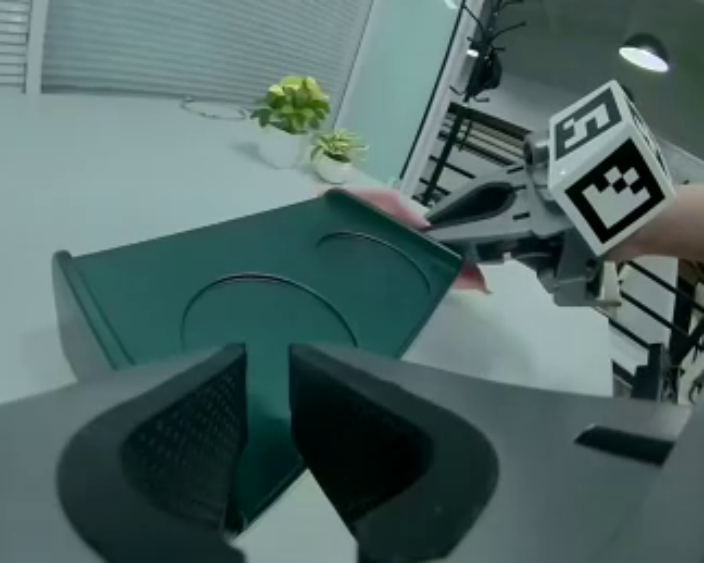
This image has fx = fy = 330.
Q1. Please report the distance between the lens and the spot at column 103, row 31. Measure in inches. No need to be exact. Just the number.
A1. 17

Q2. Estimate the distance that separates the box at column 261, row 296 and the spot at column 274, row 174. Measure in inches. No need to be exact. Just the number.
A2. 15

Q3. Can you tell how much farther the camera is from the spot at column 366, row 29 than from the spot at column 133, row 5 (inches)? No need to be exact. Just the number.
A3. 23

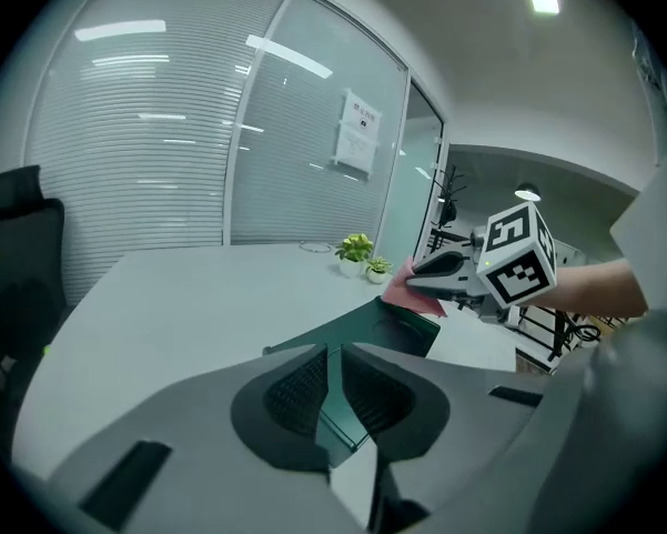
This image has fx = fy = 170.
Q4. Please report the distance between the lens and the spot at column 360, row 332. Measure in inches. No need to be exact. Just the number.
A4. 9

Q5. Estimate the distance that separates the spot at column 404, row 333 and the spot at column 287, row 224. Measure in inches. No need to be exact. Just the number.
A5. 30

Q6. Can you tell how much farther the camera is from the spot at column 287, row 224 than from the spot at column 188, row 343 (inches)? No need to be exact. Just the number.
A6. 25

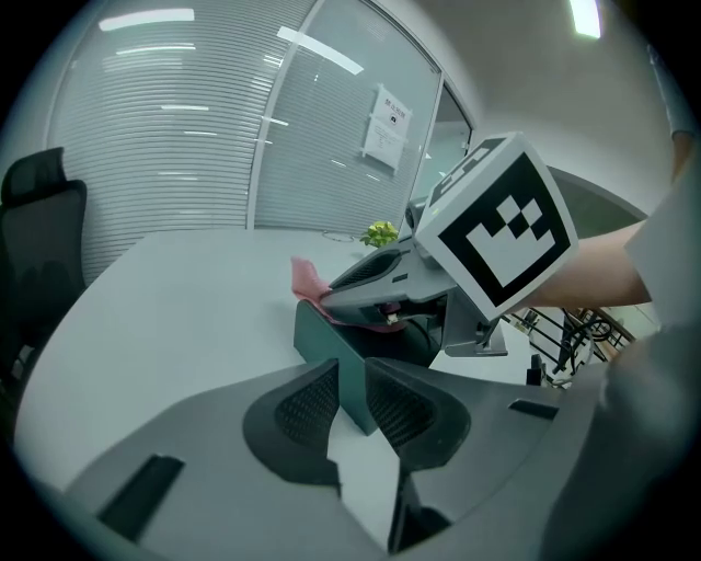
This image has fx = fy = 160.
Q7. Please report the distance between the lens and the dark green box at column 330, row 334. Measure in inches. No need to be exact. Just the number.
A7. 6

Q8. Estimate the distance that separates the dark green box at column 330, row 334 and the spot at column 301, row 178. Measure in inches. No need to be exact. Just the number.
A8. 31

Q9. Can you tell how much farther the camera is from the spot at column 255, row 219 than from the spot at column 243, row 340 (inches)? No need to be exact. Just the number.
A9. 19

